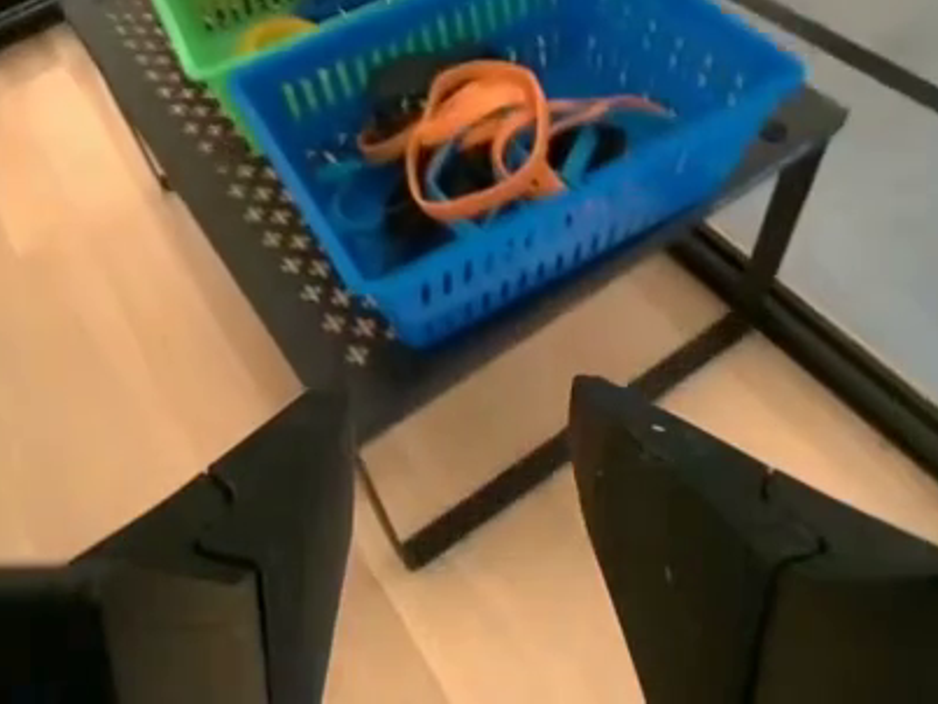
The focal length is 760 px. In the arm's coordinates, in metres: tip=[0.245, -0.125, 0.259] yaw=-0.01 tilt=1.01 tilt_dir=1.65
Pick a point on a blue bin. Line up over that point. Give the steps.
Blue bin: pixel (638, 38)
Where the gripper would land: (510, 703)
Gap right in the picture ≈ 0.065 m
Gap up in the picture ≈ 0.189 m
Picture right, in the arm's axes = (cos(yaw), sin(yaw)) = (cos(-0.01), sin(-0.01)) = (1.000, -0.010)
Picture up, in the arm's axes = (-sin(yaw), cos(yaw)) = (0.010, 1.000)
Move = gap right · picture right + gap up · picture up = 0.065 · (1.000, -0.010) + 0.189 · (0.010, 1.000) = (0.067, 0.188) m
Goal = tip + move = (0.245, -0.125) + (0.067, 0.188) = (0.312, 0.063) m
Distance to move = √(0.067² + 0.188²) = 0.200 m
Already lined up (within 0.02 m)? 0.200 ≥ 0.02, so no
